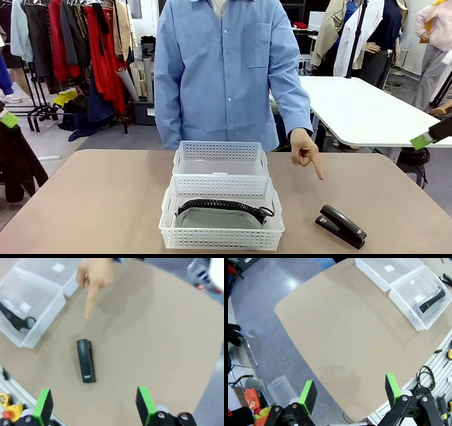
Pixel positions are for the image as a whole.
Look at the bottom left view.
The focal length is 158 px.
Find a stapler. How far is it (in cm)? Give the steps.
Position in the image: (85, 360)
Edges: (83, 339), (88, 382)
Size in pixels = sqrt((88 - 83)^2 + (382 - 339)^2) = 43 px
True size ≈ 11.3 cm
Depth = focal length * true size / size in pixels = 158 * 11.3 / 43 = 41.5 cm
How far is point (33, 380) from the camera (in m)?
0.47
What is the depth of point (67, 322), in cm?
49.3
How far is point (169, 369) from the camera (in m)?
0.40
